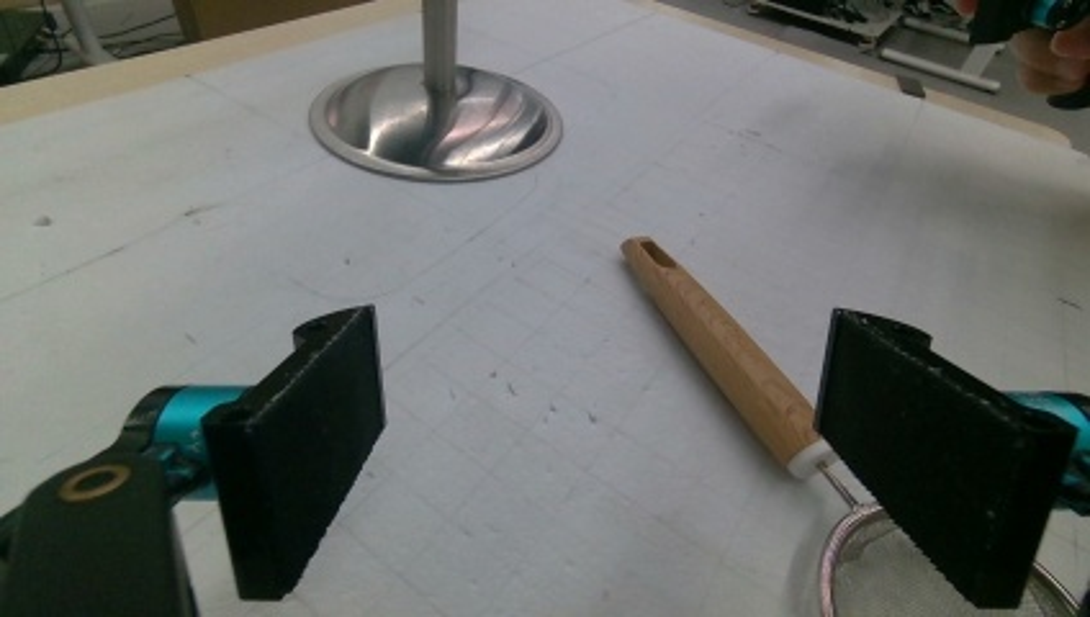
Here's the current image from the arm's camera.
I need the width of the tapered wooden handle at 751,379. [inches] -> roughly 0.8 in
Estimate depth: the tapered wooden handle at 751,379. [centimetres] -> roughly 19.5 cm
